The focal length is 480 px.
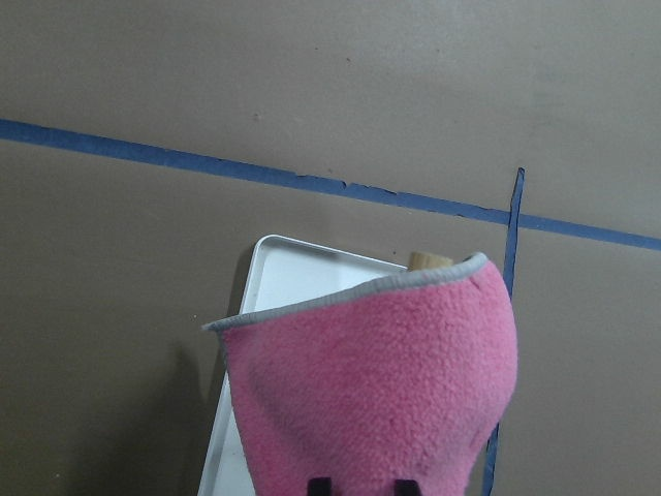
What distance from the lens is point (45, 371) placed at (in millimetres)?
249

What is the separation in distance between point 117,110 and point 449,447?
23.2 cm

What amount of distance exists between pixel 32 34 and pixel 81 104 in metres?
0.041

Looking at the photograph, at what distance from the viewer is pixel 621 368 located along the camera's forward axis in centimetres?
39.1

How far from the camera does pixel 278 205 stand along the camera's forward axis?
290mm

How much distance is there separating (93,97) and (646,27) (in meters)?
0.425

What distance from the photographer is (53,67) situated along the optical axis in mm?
248

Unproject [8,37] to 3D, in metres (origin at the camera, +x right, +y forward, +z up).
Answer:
(-0.163, 0.241, 0.108)

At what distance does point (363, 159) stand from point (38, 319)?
0.205 meters

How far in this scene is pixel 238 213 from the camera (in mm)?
282

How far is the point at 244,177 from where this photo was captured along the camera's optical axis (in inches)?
11.13

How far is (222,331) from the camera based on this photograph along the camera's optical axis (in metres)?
0.225

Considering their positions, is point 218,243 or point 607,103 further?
point 607,103

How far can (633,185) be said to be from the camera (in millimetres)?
393

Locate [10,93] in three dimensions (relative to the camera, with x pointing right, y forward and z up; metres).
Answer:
(-0.162, 0.242, 0.080)

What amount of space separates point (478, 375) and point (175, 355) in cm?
17.4

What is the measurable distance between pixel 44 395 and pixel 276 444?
5.62 inches

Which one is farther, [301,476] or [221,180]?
[221,180]

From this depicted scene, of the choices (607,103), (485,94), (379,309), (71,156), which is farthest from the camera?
(607,103)

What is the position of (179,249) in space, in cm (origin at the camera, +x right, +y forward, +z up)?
(-8.5, 27.1, 0.1)

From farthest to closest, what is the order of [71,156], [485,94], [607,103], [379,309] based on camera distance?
[607,103] → [485,94] → [71,156] → [379,309]

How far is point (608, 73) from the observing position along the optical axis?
38.2cm

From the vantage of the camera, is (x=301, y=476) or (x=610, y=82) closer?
(x=301, y=476)
